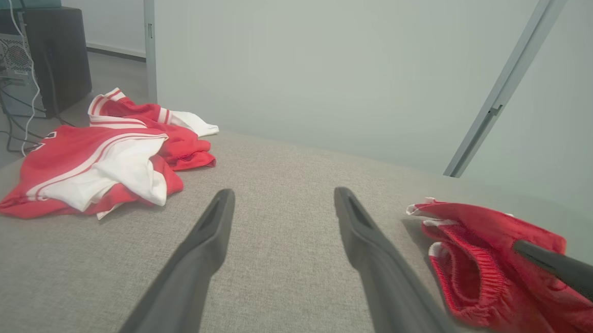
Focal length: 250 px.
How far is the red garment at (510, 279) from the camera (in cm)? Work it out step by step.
Physical size ≈ 9.6 cm
Edge pixels: (498, 330), (526, 221)
Apparent size = √((526 − 498)² + (330 − 221)²) = 113 px
Depth = focal length × physical size ÷ apparent size = 250 × 9.6 ÷ 113 = 21.2 cm
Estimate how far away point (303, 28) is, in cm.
65.1
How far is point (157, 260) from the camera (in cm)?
21.6
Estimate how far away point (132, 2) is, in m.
2.233
